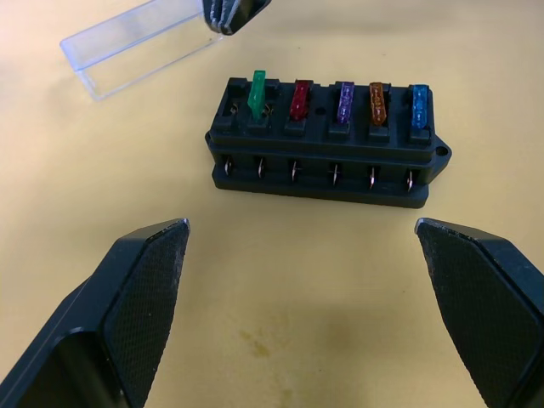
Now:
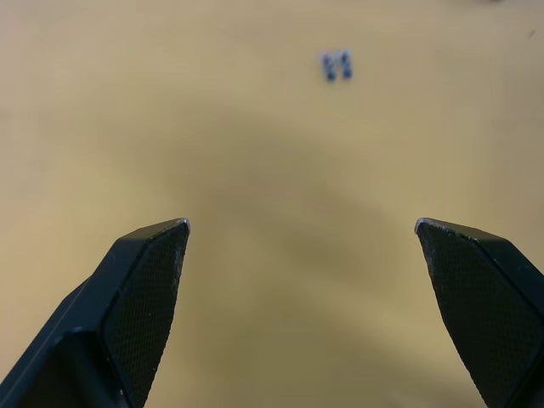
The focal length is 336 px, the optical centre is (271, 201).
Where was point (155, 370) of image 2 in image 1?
on the gripper
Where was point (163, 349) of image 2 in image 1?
on the gripper
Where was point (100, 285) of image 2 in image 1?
on the gripper
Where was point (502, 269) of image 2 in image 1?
on the gripper
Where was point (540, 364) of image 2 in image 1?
on the gripper
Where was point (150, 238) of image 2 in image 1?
on the gripper
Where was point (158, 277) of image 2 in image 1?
on the gripper
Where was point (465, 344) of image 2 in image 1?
on the gripper
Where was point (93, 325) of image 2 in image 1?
on the gripper
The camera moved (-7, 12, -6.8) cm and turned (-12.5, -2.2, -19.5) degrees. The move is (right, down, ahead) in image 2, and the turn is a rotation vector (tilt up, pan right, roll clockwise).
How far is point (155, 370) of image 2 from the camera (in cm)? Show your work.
In image 1: it moves with the camera, so can't triangulate
Depth ≈ 7.5 cm
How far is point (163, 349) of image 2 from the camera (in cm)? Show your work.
In image 1: it moves with the camera, so can't triangulate
Depth ≈ 8.0 cm
